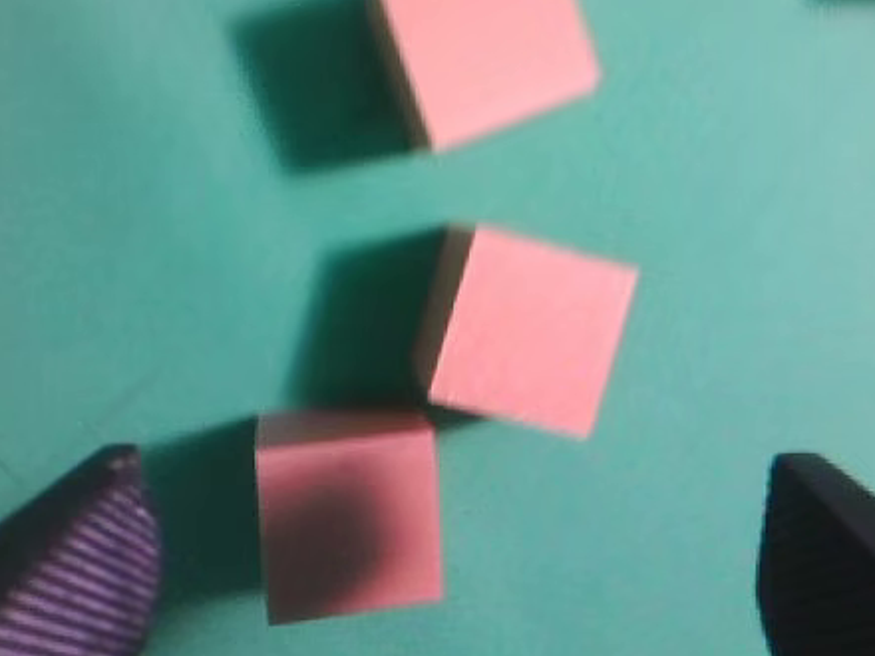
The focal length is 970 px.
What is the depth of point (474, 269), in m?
0.173
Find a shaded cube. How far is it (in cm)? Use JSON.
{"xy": [350, 515], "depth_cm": 17.6}
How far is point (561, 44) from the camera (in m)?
0.171
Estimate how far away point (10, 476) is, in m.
0.191
